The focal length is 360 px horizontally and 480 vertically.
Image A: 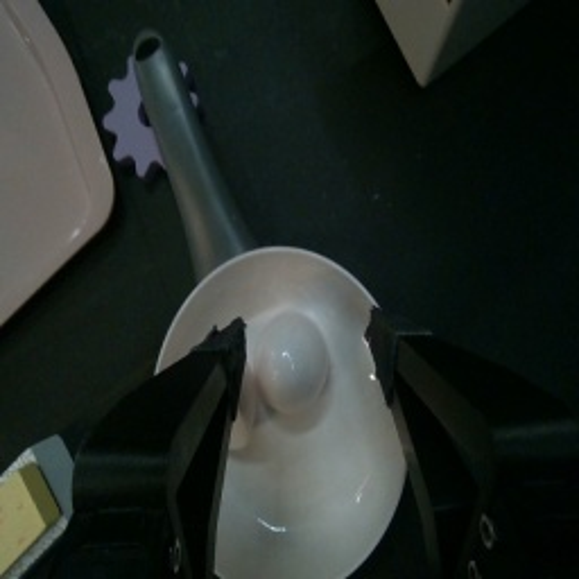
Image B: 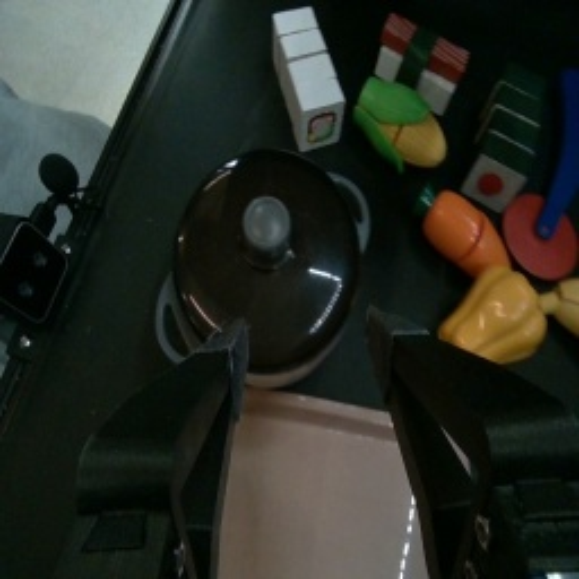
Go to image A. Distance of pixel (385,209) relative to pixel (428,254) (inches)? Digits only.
1.3
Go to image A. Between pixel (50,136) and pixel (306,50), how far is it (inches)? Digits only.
6.6
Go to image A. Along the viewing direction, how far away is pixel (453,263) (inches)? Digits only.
8.2
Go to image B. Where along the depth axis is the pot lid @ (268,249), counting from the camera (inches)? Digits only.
9.0
